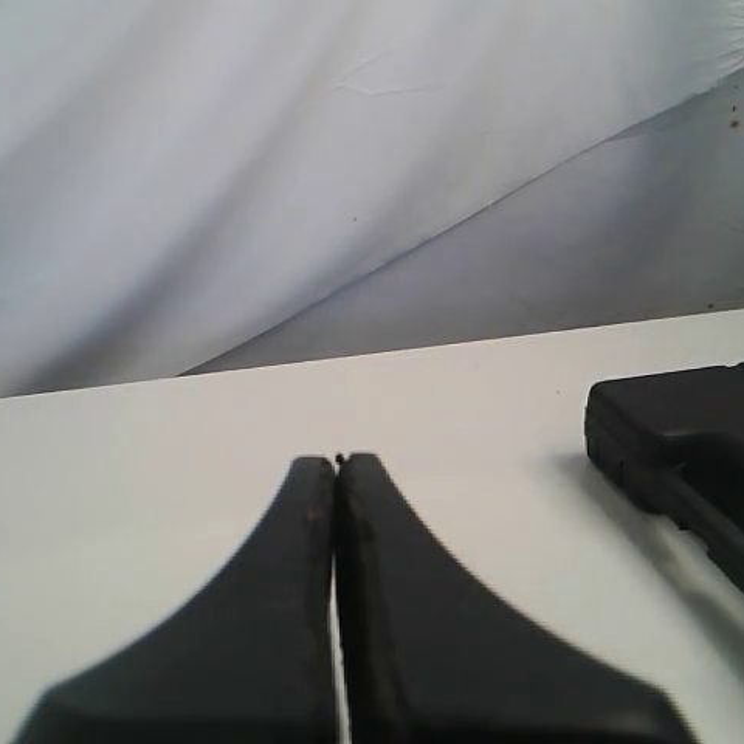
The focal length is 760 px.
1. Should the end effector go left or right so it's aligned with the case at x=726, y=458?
Going by the photo, right.
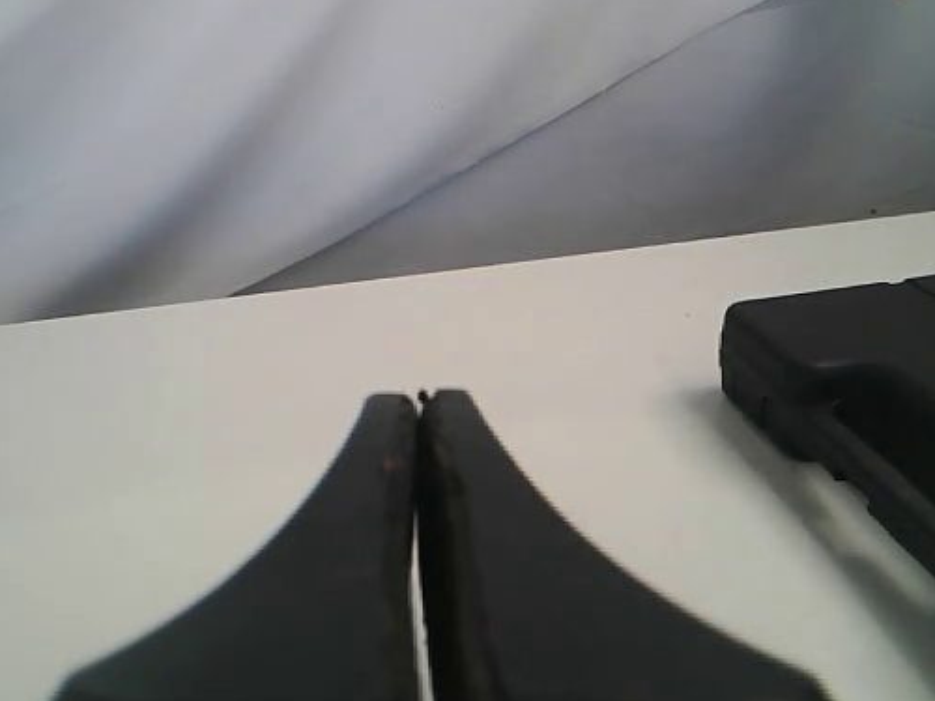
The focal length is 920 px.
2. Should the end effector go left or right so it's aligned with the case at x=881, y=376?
Going by the photo, right.
